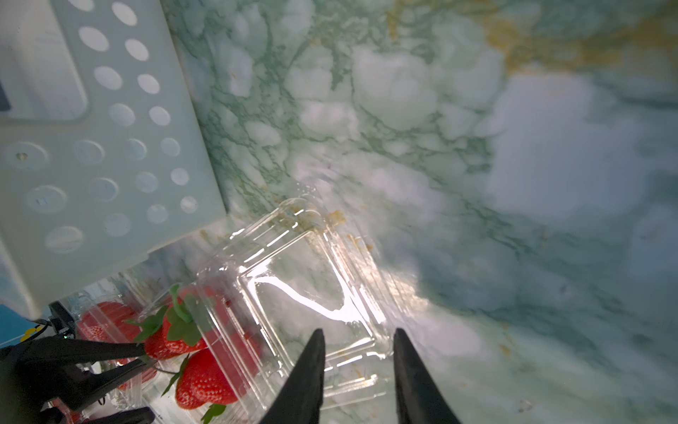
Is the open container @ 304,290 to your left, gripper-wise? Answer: yes
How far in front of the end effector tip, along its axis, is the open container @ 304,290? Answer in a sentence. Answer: For the fingertips to be even with the open container @ 304,290, the arm must advance 39 mm.
